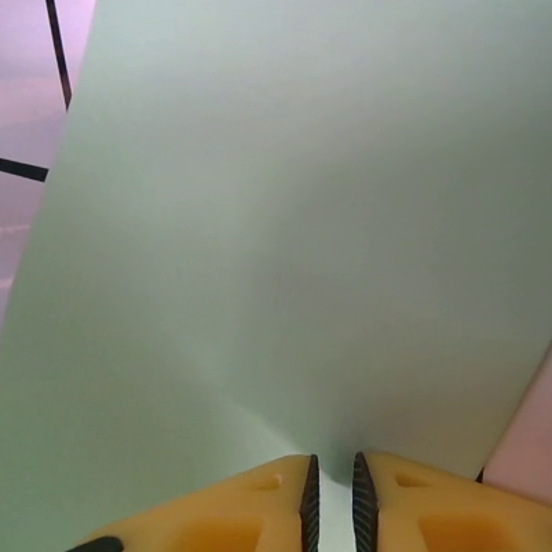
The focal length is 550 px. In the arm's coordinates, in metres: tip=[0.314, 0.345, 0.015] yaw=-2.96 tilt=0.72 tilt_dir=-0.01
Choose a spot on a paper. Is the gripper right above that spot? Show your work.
Paper: at (343, 178)
Where the gripper would land: (342, 478)
Gap right in the image: about 0.001 m
Gap up in the image: about 0.052 m
Image right, in the arm's axes = (cos(yaw), sin(yaw)) = (cos(-2.96), sin(-2.96)) = (-0.984, -0.181)
Image up, in the arm's axes = (-sin(yaw), cos(yaw)) = (0.181, -0.984)
Move = gap right * image right + gap up * image up = 0.001 * (-0.984, -0.181) + 0.052 * (0.181, -0.984) = (0.008, -0.051) m
Goal = tip + move = (0.314, 0.345) + (0.008, -0.051) = (0.322, 0.294) m
Distance to move = sqrt(0.008^2 + (-0.051)^2) = 0.052 m
Lined up (within 0.02 m)? 0.052 >= 0.02, so no
